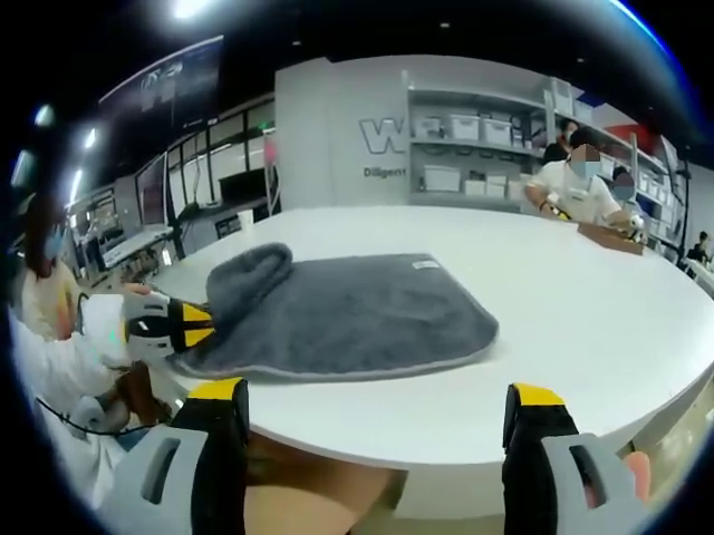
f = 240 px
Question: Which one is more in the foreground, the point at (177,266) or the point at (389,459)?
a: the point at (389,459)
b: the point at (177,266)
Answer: a

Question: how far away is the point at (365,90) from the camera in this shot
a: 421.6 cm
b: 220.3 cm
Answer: b

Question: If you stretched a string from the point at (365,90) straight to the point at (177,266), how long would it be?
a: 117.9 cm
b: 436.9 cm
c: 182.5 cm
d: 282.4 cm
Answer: d

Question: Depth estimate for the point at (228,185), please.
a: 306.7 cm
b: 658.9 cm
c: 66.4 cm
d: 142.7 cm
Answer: a

